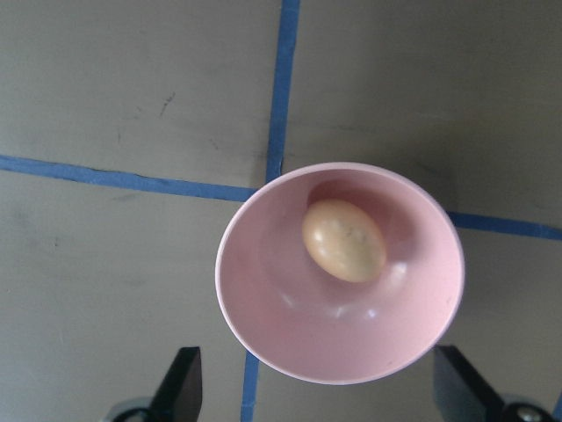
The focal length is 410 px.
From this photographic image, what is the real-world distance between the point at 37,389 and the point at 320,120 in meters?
0.316

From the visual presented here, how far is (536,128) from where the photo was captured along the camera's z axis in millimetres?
250

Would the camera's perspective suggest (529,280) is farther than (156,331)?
No

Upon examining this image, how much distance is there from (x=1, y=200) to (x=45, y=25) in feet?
0.403

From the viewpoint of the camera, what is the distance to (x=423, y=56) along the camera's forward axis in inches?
9.45

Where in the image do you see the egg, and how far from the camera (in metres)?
(344, 239), 0.239 metres

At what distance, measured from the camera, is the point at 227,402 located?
0.330 metres

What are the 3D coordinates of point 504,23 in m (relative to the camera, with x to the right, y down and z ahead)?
(0.126, -0.107, 0.232)

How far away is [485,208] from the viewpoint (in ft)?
0.879

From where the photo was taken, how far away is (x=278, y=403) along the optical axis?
329mm

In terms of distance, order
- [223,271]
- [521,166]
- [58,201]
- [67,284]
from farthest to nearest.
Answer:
[67,284] > [58,201] > [521,166] > [223,271]

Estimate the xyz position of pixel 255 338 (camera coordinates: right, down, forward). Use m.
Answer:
(-0.018, 0.078, 0.247)

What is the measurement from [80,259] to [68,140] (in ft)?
0.283

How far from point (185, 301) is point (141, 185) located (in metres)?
0.091

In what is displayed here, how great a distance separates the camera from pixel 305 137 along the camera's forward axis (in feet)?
0.844

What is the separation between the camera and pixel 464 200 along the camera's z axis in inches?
10.49

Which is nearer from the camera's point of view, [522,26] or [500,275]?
[522,26]

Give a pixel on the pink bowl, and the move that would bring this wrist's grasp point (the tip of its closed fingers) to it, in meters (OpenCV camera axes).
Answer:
(289, 334), offset (-0.009, 0.021, 0.099)

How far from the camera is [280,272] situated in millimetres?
268
